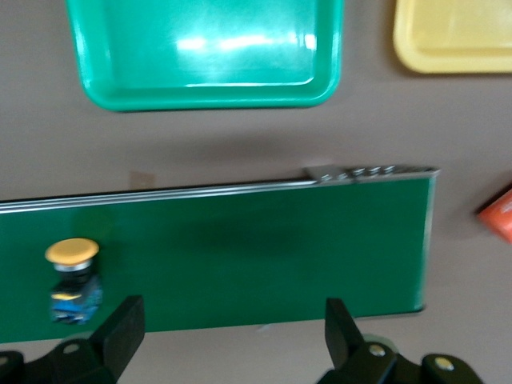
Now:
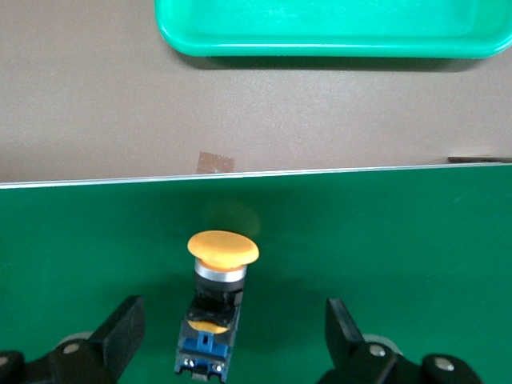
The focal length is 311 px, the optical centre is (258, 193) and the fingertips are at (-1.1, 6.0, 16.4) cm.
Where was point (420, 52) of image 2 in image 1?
[267, 104]
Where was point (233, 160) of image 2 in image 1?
[154, 175]
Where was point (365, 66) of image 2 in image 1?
[236, 109]
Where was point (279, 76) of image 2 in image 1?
[178, 117]
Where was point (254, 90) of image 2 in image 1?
[162, 128]
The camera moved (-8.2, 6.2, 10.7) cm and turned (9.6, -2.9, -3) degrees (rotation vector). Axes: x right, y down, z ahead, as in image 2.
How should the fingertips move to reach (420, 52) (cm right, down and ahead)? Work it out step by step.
Match in image 1: (267, 104)
Lens distortion: small
With the camera's turn undone = (267, 104) rotated by (-9.6, 2.9, 3) degrees = (285, 159)
Disparity in x = 285 − 420 = -135 px
Pixels from centre = 285 − 258 = 27 px
Depth = (focal length × move right − pixels from centre × move ahead) / disparity = (311 × (-8.2) − 27 × 10.7) / (-135) = (-2550.2 − 288.9) / (-135) = -2839.1 / (-135) = 21.0 cm
Right of the camera ≈ 11.1 cm
Down from the camera ≈ -9.7 cm
From the fingertips = (right, down, depth) − fingertips = (11.1, -9.7, 21.0) − (-1.1, 6.0, 16.4) = (12.2, -15.7, 4.6) cm
Would closing now pinch that exact spot? no
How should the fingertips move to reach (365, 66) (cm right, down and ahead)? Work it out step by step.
Match in image 1: (236, 109)
Lens distortion: small
With the camera's turn undone = (236, 109) rotated by (-9.6, 2.9, 3) degrees = (255, 162)
Disparity in x = 255 − 365 = -110 px
Pixels from centre = 255 − 258 = -3 px
Depth = (focal length × move right − pixels from centre × move ahead) / disparity = (311 × (-8.2) − (-3) × 10.7) / (-110) = (-2550.2 − (-32.1)) / (-110) = -2518.1 / (-110) = 22.9 cm
Right of the camera ≈ 8.0 cm
Down from the camera ≈ -9.5 cm
From the fingertips = (right, down, depth) − fingertips = (8.0, -9.5, 22.9) − (-1.1, 6.0, 16.4) = (9.1, -15.5, 6.5) cm
Would closing now pinch that exact spot? no
